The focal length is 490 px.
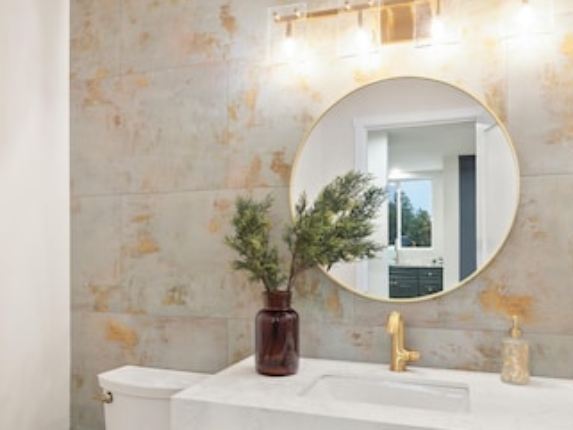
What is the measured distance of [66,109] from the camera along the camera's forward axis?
2.36 m

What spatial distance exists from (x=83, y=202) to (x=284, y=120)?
3.43ft

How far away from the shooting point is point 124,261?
7.25 feet

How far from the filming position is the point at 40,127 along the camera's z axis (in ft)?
7.25

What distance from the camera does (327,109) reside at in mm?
1898

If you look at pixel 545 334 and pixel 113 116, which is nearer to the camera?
pixel 545 334

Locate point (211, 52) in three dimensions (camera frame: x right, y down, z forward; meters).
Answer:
(-0.31, -0.67, 2.12)

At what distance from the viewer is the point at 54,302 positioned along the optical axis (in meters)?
2.21

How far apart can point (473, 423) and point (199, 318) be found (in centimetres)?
124

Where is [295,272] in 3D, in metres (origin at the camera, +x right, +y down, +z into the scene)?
(0.03, 0.22, 1.84)

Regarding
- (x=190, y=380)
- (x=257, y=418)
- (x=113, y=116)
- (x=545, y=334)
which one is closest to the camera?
(x=257, y=418)

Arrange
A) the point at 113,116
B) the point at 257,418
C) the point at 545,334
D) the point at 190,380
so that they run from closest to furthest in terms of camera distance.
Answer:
the point at 257,418, the point at 545,334, the point at 190,380, the point at 113,116

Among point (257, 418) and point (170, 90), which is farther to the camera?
point (170, 90)

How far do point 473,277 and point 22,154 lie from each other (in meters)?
1.88

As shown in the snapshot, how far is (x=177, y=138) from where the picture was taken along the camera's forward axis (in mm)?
2154

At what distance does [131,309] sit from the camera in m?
2.18

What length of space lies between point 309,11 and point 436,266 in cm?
109

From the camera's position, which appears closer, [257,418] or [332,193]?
[257,418]

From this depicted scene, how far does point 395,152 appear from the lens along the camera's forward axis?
181cm

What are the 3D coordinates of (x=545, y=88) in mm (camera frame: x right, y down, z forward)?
(868, -418, 1657)

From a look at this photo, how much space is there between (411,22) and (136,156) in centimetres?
127

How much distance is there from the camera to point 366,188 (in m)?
1.80

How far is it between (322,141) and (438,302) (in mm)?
744
